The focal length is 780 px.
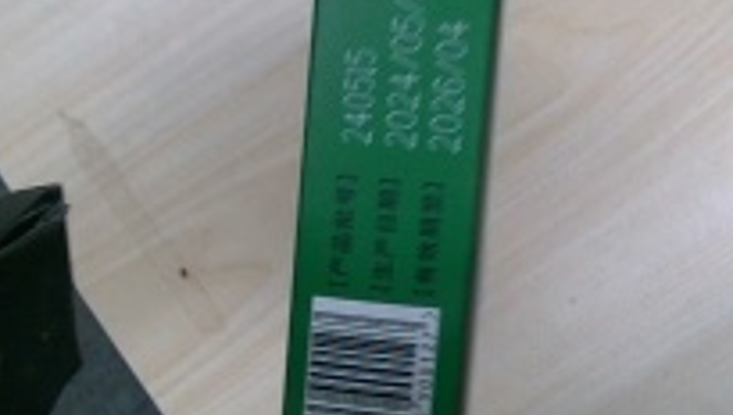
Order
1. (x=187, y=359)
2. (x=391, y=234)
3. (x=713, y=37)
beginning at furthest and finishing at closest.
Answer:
(x=187, y=359), (x=713, y=37), (x=391, y=234)

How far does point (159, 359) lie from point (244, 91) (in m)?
0.097

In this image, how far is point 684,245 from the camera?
254 mm

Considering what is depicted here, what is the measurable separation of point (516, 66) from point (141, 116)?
12.6 centimetres

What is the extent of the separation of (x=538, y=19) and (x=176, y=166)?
129 millimetres

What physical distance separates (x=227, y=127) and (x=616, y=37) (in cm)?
13.1

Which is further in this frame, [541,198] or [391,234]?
[541,198]

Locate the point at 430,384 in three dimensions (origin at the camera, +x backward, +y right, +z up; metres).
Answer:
(-0.121, 0.010, -0.027)

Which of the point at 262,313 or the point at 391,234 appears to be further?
the point at 262,313

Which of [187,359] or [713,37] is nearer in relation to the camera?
[713,37]

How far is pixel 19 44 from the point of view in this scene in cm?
26.1

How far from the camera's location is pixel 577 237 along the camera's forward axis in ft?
0.840

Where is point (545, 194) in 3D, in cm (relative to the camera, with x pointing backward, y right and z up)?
(-25.5, 5.9, 0.4)

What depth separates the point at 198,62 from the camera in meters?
0.258

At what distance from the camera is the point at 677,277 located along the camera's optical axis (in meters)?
0.256

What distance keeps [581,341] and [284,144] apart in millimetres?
118

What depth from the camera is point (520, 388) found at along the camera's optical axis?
262 mm

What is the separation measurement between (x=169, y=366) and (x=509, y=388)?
0.380ft

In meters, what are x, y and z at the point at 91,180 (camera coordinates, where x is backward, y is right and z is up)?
(-0.264, -0.094, 0.009)

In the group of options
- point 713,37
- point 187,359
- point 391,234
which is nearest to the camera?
point 391,234

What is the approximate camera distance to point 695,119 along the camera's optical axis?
25.0 centimetres

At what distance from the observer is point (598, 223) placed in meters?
0.255

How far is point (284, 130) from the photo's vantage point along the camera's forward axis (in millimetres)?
258
